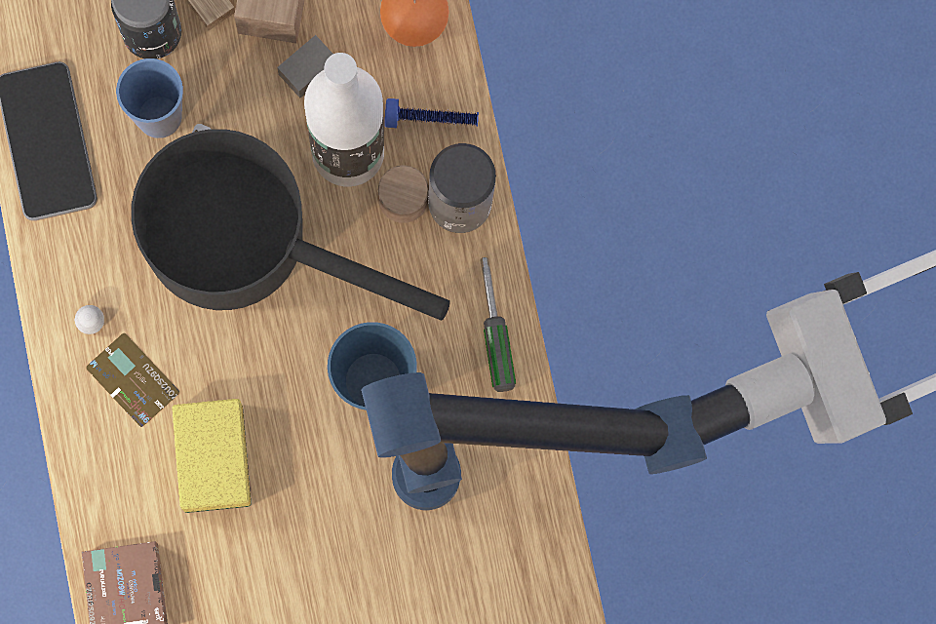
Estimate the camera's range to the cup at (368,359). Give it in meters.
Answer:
Estimated at 2.44 metres.
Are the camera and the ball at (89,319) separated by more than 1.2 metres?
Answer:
Yep.
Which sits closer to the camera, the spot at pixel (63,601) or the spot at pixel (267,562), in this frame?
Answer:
The spot at pixel (267,562) is the nearer one.
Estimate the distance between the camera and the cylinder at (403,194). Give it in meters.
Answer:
Looks like 2.43 metres.
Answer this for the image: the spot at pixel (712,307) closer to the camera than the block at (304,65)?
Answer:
Nope.
